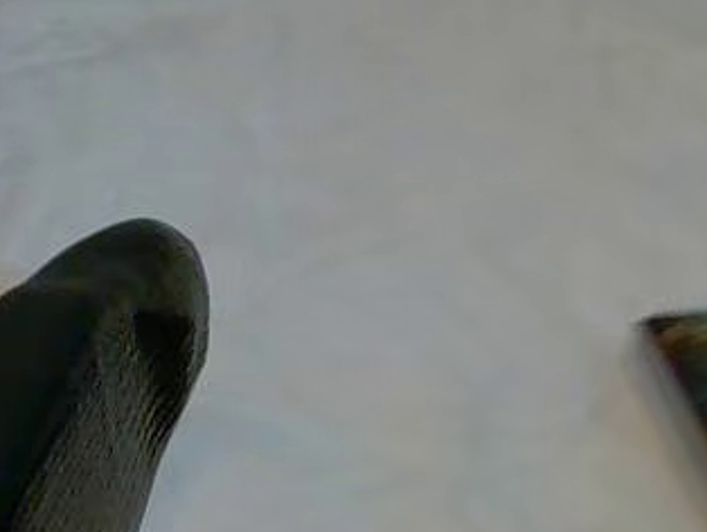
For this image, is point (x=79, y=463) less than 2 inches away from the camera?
no
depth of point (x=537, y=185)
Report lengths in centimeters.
44
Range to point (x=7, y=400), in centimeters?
7
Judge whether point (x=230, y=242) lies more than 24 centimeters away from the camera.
yes
